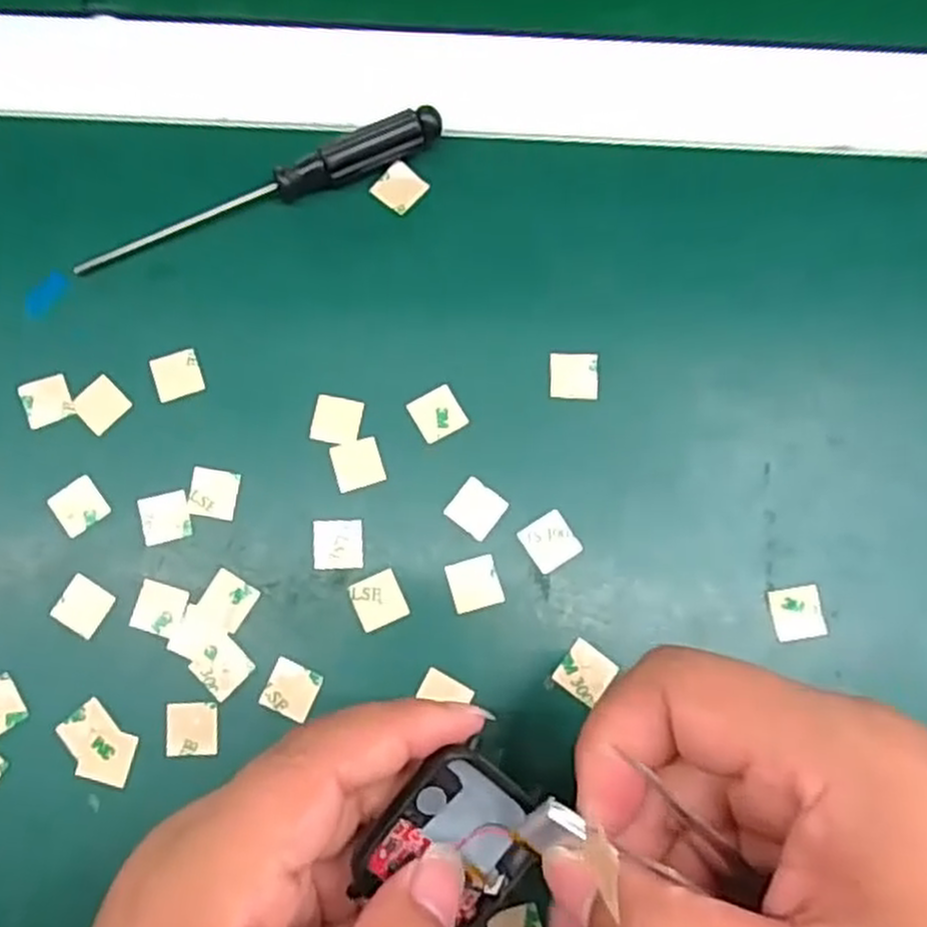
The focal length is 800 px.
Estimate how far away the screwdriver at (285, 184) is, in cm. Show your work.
Edge pixels: (75, 274), (439, 113)
True size across the line of sight ≈ 13.6 cm
Apparent size = √((439 - 75)² + (274 - 113)²) = 398 px
Depth = focal length × true size / apparent size = 800 × 13.6 / 398 = 27.3 cm
